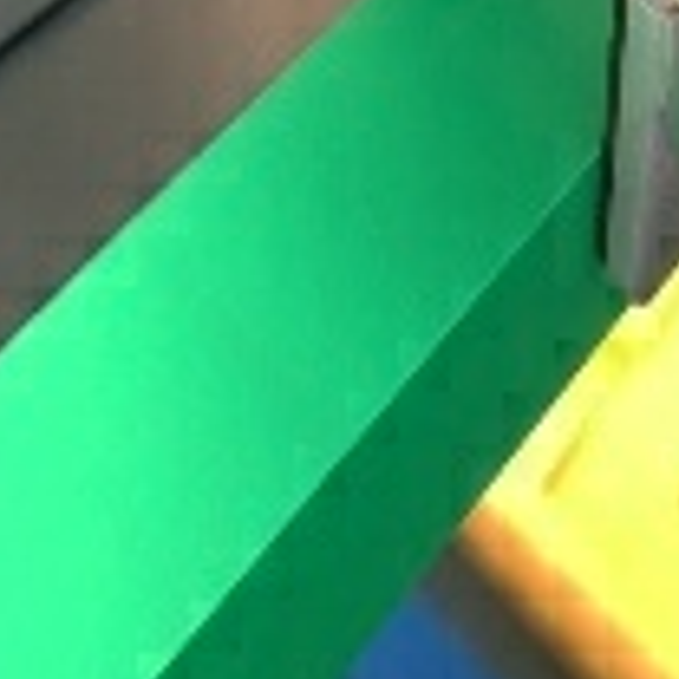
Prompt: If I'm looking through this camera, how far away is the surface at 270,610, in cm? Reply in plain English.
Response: It's about 10.8cm away.

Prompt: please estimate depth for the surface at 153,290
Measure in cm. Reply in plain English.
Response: About 11.6cm.

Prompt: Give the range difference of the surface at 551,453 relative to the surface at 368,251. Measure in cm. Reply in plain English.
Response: I'd say 26.7cm.

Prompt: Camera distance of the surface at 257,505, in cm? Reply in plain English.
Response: Estimated at 10.4cm.

